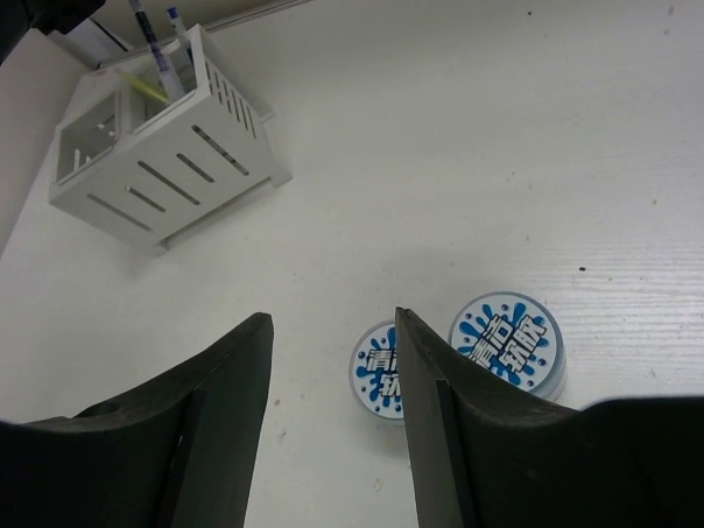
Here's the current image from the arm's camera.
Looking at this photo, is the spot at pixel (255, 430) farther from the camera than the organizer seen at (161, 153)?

No

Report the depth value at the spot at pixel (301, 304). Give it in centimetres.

41.3

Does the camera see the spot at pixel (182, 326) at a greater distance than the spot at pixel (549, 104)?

Yes

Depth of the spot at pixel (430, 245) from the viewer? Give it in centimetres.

38.2

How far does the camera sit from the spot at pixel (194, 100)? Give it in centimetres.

37.6

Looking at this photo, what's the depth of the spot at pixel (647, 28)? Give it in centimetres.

37.3

